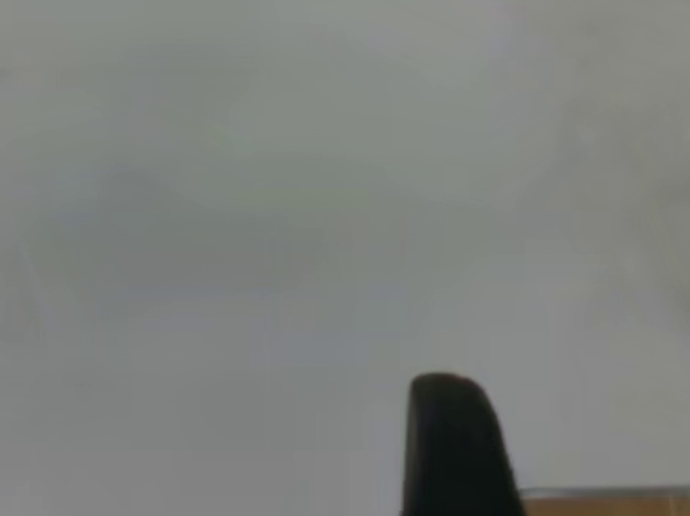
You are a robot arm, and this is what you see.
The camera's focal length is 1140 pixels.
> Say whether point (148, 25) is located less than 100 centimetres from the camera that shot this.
Yes
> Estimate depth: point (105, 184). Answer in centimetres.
51.2 centimetres
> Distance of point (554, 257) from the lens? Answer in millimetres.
514 millimetres
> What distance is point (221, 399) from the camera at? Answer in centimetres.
48.5 centimetres
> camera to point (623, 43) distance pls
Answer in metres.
0.549 metres
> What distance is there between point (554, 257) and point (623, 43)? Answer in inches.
4.5 inches
